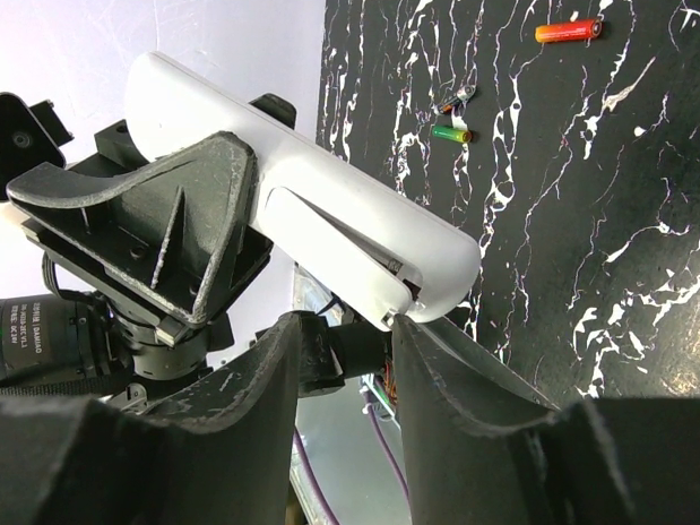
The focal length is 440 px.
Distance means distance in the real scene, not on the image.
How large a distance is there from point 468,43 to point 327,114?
291mm

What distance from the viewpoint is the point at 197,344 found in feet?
0.880

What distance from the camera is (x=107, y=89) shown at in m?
0.563

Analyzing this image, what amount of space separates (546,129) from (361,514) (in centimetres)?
58.7

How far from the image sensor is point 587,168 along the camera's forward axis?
0.285 meters

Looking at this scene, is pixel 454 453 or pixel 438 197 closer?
pixel 454 453

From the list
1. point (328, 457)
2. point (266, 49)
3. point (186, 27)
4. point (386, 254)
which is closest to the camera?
point (386, 254)

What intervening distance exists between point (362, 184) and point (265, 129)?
0.037 meters

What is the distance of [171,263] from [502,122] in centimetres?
27.7

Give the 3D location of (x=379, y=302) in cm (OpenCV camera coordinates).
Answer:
(1.0, 1.3, 14.6)

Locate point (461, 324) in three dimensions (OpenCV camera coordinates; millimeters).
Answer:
(104, 57, 411)

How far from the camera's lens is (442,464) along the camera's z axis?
7.0 centimetres

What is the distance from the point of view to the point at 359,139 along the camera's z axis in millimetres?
553

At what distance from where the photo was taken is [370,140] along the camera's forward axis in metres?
0.527

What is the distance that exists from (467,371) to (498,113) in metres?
0.305

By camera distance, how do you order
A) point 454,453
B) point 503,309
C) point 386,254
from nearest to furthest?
point 454,453
point 386,254
point 503,309

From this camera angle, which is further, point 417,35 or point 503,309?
point 417,35

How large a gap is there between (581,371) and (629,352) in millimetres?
39

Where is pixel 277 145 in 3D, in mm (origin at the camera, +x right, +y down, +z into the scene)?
(-24, -38, 146)

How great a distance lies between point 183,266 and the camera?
184 millimetres

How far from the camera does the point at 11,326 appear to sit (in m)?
0.229

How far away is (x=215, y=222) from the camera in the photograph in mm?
161

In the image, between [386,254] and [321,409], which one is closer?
[386,254]
